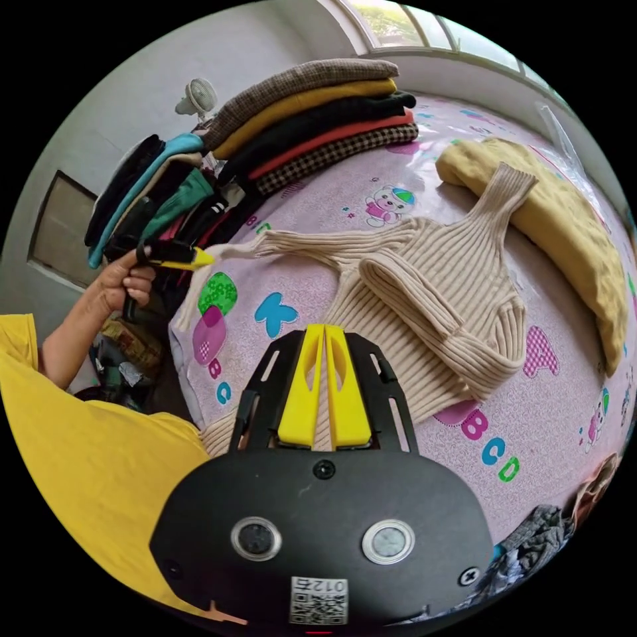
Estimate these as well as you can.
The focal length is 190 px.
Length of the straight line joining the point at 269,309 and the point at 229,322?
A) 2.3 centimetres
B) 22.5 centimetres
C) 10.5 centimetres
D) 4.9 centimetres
C) 10.5 centimetres
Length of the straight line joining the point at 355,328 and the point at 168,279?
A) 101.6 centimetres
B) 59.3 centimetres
B) 59.3 centimetres
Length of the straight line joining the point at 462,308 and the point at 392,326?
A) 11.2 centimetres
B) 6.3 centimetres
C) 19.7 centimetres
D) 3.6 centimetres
A) 11.2 centimetres
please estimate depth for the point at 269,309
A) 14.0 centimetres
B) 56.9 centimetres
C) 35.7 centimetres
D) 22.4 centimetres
C) 35.7 centimetres
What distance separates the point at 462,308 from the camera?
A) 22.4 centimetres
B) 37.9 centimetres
A) 22.4 centimetres
